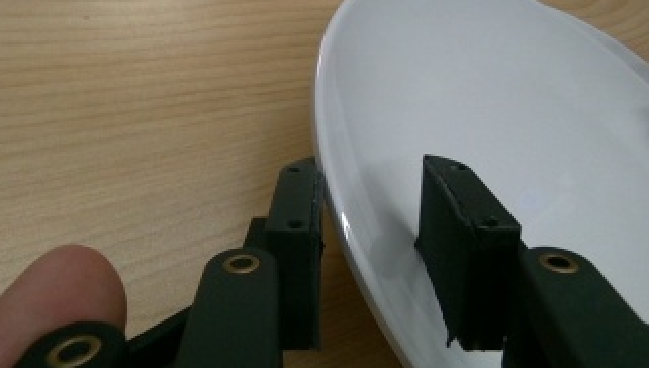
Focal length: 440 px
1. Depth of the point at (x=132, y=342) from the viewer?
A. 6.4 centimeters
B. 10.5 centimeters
A.
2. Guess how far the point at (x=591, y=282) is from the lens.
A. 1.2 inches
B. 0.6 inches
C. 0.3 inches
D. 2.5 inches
D.
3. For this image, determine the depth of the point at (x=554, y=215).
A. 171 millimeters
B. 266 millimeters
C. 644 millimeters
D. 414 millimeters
A.
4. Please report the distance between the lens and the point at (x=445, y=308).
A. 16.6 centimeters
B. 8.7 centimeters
B.
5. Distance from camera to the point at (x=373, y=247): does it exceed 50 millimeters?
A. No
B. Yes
B.
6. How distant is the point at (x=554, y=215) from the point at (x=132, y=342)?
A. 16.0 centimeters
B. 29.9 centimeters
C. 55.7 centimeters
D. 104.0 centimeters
A.
